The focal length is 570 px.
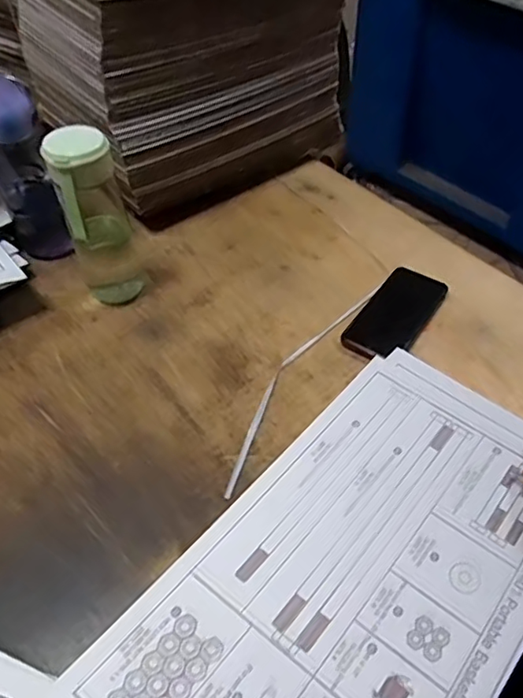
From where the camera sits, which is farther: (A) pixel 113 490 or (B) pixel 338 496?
(A) pixel 113 490

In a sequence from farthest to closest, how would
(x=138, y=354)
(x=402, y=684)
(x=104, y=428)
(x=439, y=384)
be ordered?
(x=138, y=354) > (x=104, y=428) > (x=439, y=384) > (x=402, y=684)

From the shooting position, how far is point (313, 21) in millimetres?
849

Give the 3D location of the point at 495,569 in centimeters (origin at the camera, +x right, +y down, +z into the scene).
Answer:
(17.5, 16.5, 40.2)

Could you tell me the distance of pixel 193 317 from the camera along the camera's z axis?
0.738 meters

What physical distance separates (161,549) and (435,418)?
0.279 metres

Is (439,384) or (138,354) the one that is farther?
(138,354)

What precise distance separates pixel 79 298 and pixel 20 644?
425 mm

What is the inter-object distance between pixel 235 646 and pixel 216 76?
0.721 meters

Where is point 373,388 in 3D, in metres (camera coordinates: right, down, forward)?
(0.105, 0.038, 0.522)

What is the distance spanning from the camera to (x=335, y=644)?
1.222 ft

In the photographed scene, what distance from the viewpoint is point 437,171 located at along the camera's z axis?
2.007m

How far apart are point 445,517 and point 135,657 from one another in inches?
9.70

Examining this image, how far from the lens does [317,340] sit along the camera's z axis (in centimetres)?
70.1

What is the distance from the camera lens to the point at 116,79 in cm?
73.1

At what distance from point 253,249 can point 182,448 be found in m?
0.345

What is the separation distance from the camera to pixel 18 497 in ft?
1.867

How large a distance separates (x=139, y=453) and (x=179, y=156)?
0.444 meters

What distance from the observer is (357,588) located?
1.306 feet

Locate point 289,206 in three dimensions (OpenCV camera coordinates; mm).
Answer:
(46, -218, 907)

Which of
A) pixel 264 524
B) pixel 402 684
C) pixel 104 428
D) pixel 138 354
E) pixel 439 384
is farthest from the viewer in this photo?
pixel 138 354

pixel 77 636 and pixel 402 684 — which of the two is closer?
pixel 402 684

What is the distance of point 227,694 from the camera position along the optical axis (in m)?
0.354
